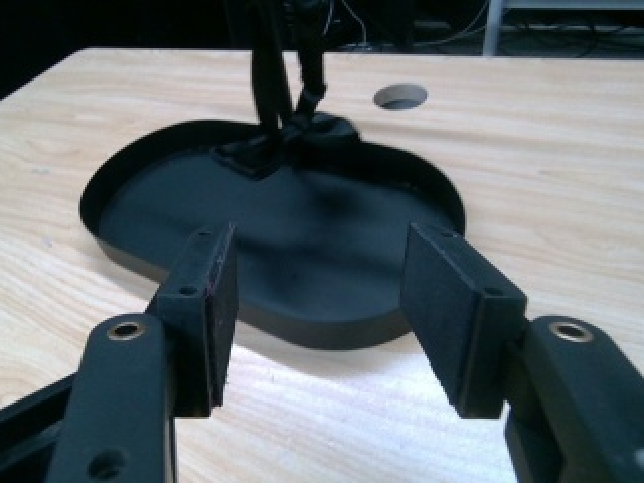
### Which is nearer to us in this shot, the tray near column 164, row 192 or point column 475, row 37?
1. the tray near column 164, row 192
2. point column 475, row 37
1

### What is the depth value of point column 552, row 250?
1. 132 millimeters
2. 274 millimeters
2

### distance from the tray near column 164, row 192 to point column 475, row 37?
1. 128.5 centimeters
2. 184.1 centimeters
2

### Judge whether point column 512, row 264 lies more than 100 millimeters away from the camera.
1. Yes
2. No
1

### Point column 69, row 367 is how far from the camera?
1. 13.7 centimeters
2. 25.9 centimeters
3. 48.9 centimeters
2

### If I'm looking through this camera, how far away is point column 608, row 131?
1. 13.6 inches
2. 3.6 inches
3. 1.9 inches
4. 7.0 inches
1

